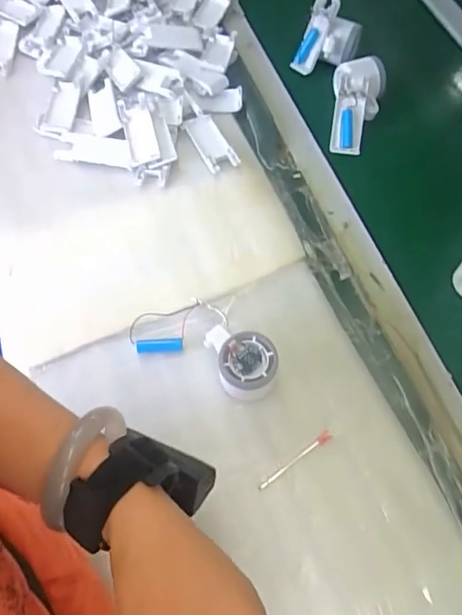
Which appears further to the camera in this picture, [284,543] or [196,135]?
[196,135]

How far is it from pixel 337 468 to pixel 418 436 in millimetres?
94

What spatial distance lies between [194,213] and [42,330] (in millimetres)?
225

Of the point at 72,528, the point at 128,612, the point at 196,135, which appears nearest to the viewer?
the point at 128,612

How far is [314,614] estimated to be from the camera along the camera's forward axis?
1.361ft

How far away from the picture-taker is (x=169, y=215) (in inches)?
24.04

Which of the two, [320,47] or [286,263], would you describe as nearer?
[286,263]

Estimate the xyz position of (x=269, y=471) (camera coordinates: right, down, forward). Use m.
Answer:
(0.037, 0.160, 0.475)

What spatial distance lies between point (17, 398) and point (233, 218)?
36.5cm

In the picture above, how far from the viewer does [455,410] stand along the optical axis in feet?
1.69

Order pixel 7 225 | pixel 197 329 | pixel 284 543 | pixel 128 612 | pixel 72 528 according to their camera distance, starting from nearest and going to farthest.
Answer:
pixel 128 612 < pixel 72 528 < pixel 284 543 < pixel 197 329 < pixel 7 225

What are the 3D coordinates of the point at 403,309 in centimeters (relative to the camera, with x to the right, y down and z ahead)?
(20.1, 0.2, 56.9)

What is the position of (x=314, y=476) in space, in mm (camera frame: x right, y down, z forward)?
(80, 162, 469)

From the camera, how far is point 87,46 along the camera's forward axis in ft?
2.29

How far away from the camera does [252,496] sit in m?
0.47

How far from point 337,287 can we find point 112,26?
1.730 ft

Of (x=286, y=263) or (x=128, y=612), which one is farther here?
(x=286, y=263)

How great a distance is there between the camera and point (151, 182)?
0.63 metres

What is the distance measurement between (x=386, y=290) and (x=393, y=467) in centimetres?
20.8

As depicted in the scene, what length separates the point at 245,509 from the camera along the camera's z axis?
1.504ft

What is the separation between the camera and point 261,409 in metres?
0.50

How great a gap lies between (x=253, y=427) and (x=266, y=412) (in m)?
0.02

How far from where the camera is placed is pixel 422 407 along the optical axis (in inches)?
20.24
